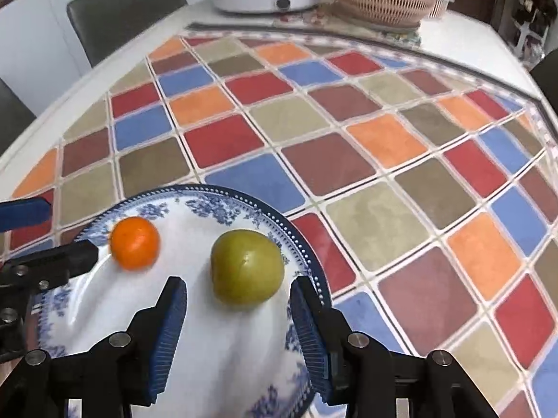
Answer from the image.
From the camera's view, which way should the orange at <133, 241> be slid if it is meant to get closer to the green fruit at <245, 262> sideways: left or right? right
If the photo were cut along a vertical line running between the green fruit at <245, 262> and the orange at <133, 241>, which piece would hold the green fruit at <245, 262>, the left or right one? right
